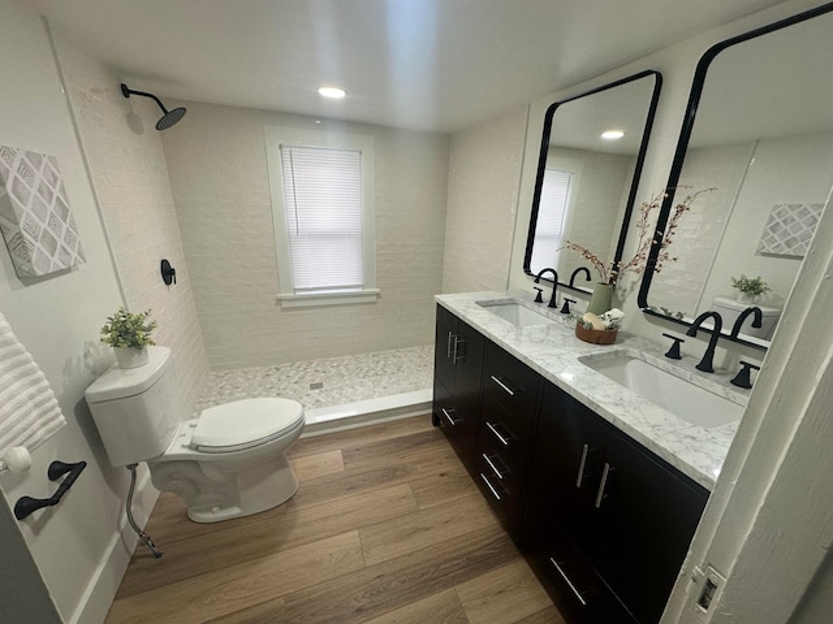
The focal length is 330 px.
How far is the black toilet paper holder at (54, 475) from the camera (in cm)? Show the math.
Edges: (74, 462), (21, 520)
Actual span ≈ 23.4 cm
Apparent span = √((74 - 21)² + (520 - 462)²) = 79 px
Depth = focal length · actual span / apparent span = 330 · 23.4 / 79 = 97.7 cm
